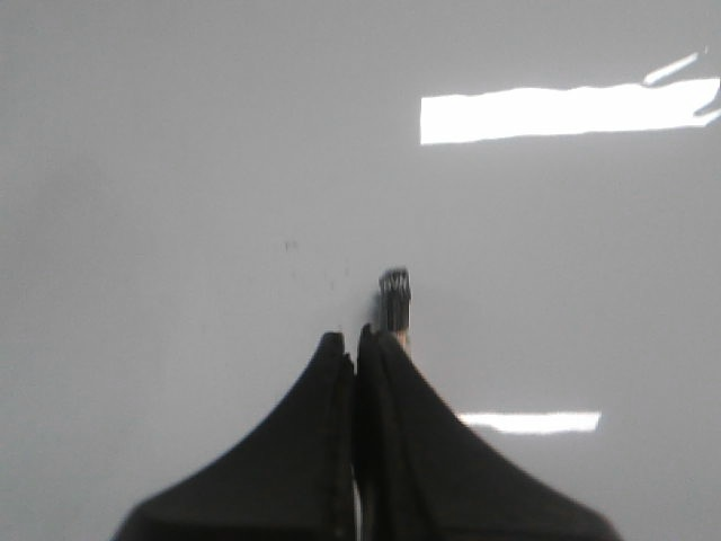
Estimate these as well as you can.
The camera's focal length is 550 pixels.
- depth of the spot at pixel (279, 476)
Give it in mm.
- About 65mm
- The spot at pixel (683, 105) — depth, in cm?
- About 43.2cm
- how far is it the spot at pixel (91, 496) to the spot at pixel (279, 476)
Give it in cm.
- About 35.2cm
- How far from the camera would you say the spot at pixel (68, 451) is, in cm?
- About 36.0cm
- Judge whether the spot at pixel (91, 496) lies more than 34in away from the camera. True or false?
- False
